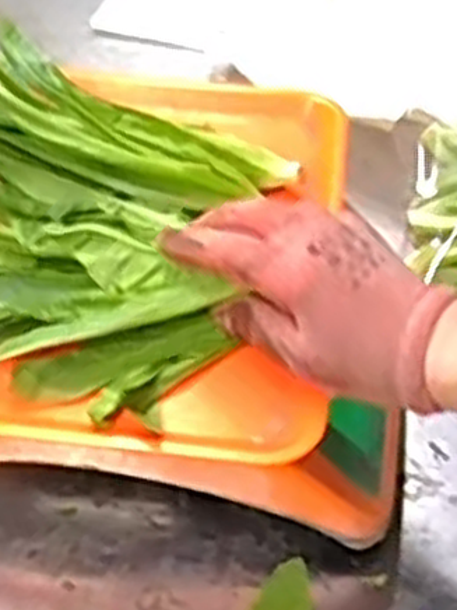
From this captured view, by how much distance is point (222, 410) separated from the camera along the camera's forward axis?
508 mm

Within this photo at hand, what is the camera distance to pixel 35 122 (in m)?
0.557

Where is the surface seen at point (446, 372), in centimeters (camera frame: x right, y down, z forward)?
(9.6, 3.0, 45.5)

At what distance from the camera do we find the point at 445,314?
1.553 ft

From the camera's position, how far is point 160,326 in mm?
525

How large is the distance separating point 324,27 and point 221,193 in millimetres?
408

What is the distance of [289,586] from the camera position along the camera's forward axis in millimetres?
560

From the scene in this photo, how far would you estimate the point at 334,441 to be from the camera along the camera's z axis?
0.565m

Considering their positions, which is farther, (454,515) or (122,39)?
(122,39)

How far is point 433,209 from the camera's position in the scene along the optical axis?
2.317 ft

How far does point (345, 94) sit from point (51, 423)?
19.38 inches

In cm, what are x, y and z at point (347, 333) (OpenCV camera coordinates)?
(5.4, 1.3, 46.9)

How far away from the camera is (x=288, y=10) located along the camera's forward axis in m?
0.926

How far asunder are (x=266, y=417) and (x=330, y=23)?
52.9 cm

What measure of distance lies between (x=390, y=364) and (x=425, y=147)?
0.335 metres

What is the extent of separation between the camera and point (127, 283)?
532 mm

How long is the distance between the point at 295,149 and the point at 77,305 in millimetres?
194

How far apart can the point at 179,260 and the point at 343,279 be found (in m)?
0.087

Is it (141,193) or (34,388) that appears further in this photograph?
(141,193)

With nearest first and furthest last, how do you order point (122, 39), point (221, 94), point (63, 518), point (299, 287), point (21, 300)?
point (299, 287), point (21, 300), point (63, 518), point (221, 94), point (122, 39)

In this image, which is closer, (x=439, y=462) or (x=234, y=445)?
(x=234, y=445)

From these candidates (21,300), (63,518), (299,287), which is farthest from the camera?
(63,518)

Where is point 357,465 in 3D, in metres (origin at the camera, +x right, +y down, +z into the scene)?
(0.070, 0.087, 0.564)
